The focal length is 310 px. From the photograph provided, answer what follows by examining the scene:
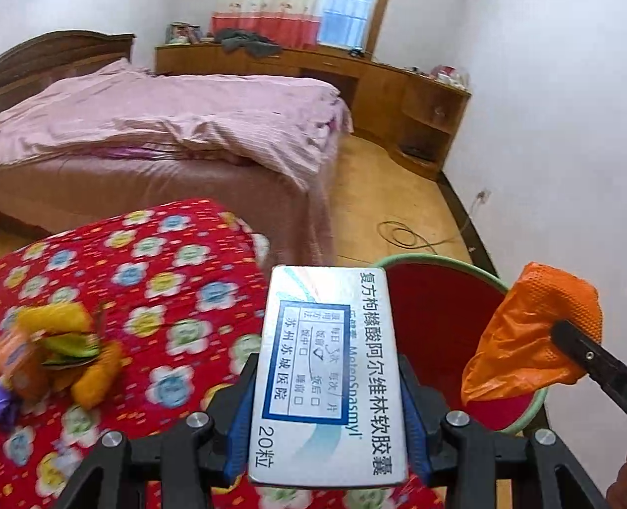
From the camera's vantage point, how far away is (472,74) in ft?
6.023

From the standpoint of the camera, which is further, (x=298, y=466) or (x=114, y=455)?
(x=298, y=466)

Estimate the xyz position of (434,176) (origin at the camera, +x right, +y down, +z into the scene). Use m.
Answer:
(0.976, -0.654, 2.308)

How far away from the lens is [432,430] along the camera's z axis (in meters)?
0.066

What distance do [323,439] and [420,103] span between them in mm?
2748

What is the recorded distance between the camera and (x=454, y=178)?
197.9cm

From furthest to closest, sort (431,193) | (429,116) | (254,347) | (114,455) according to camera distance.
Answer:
1. (429,116)
2. (431,193)
3. (254,347)
4. (114,455)

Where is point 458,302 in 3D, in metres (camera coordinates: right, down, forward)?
(0.198, 0.063, 0.380)

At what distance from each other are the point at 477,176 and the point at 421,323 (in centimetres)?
157.7

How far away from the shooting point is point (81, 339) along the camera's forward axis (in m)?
0.174

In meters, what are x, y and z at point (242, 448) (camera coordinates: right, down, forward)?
(-0.021, 0.054, 0.072)

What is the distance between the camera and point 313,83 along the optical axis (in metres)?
1.792

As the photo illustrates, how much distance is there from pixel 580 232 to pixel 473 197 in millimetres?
940

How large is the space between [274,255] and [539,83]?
1.482 meters

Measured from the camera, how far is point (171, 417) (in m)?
0.181

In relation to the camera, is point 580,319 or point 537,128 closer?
point 580,319

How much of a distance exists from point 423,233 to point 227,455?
66.35 inches

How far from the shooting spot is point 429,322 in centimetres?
40.7

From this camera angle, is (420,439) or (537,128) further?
(537,128)

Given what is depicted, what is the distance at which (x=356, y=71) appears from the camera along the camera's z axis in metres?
2.556

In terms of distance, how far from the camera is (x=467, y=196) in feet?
5.600

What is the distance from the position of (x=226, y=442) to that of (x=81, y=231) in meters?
0.402

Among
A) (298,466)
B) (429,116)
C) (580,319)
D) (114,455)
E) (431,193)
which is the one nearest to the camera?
(114,455)
